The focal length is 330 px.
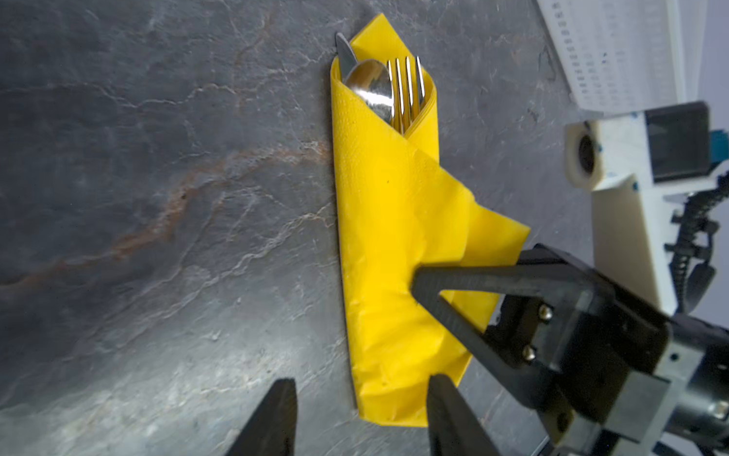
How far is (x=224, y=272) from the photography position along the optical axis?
0.456ft

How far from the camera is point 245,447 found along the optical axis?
0.239ft

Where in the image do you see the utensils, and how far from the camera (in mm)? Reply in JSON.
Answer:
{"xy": [388, 85], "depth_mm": 173}

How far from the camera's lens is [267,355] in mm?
155

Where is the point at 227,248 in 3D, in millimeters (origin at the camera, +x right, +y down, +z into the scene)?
(-58, 8, 139)

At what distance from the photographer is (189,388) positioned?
133 mm

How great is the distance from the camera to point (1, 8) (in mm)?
90

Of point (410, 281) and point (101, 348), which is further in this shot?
point (410, 281)

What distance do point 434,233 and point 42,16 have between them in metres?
0.169

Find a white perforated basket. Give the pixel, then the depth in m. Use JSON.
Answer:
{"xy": [615, 25], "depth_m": 0.289}

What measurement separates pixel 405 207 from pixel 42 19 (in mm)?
151

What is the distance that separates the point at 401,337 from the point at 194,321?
0.105 metres

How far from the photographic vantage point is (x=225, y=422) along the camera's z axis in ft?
0.473

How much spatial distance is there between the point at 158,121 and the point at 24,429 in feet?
0.333

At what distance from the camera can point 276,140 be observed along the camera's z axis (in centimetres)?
15.0

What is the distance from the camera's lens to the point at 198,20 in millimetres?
124

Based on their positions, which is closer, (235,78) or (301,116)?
(235,78)

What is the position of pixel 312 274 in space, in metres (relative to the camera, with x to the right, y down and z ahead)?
(-0.027, 0.022, 0.169)

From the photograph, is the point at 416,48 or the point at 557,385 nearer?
the point at 557,385
